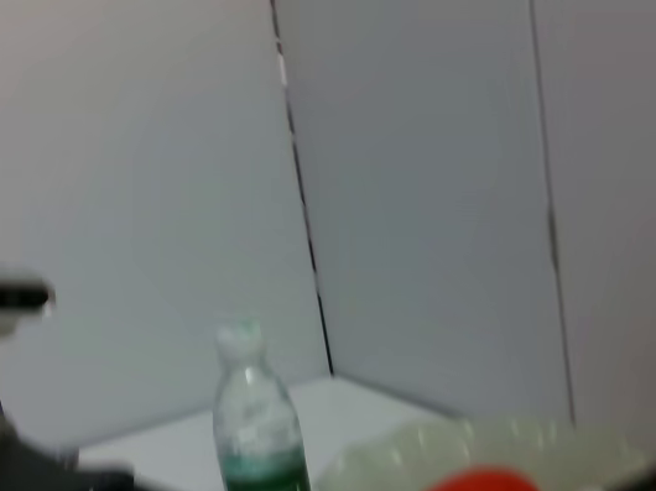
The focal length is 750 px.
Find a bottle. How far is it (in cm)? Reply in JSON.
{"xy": [255, 419], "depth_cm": 49.1}
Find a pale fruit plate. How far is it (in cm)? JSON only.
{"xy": [371, 487], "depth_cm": 55.6}
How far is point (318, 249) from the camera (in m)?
0.93
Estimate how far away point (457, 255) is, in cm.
69.3
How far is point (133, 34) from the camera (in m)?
0.82
